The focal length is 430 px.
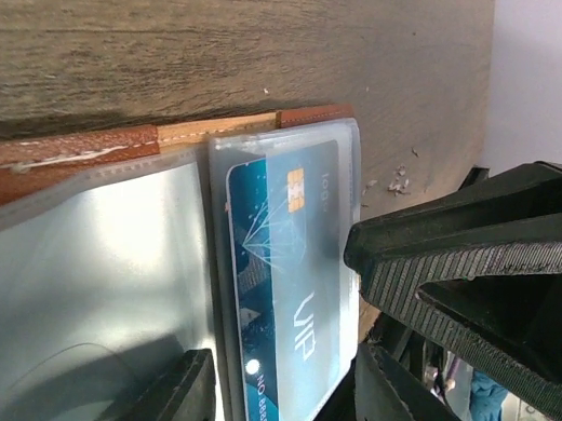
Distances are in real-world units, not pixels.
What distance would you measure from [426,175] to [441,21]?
104 millimetres

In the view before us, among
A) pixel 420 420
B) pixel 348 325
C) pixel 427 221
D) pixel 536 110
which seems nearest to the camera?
pixel 420 420

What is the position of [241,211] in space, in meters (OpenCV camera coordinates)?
(-0.009, 0.000, 0.095)

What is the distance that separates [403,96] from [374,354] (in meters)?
0.176

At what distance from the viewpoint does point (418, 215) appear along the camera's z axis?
0.135 m

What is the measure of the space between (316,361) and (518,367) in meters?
0.060

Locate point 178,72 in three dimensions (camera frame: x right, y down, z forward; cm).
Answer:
(-2.2, -2.9, 9.0)

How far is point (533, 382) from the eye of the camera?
0.394 ft

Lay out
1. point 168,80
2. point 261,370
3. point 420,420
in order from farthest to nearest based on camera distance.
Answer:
1. point 261,370
2. point 168,80
3. point 420,420

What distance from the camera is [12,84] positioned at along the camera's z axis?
0.062 m

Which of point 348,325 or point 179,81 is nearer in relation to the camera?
point 179,81

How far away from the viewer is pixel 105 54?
0.245ft

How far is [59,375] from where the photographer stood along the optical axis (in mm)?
67

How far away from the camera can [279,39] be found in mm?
121

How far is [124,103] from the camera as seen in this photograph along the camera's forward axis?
0.079 m

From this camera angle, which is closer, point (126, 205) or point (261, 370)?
point (126, 205)

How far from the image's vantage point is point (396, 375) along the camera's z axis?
75 mm

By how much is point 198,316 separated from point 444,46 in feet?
0.929

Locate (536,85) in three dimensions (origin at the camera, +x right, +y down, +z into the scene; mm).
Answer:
(332, -162, 547)

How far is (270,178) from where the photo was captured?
102mm

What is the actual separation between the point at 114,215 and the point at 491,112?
61.9 cm

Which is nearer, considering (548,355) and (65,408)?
(65,408)

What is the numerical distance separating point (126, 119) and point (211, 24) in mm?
33
